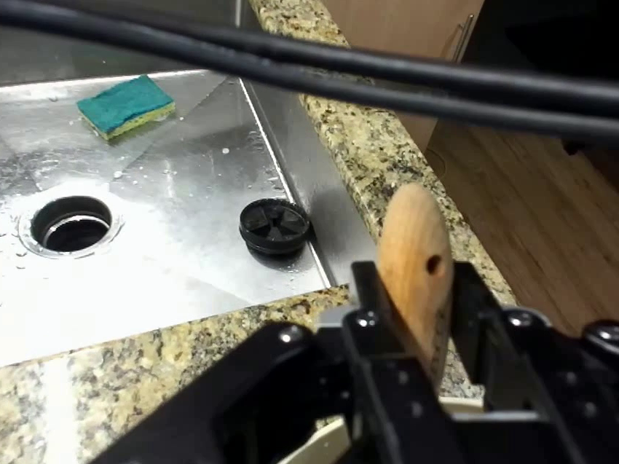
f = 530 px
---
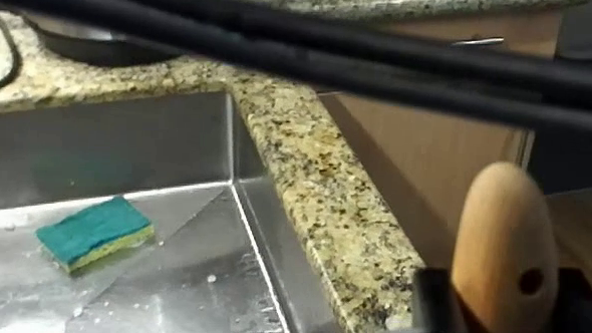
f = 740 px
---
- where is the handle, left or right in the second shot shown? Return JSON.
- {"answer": "right"}
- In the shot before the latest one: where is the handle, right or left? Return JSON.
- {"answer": "right"}
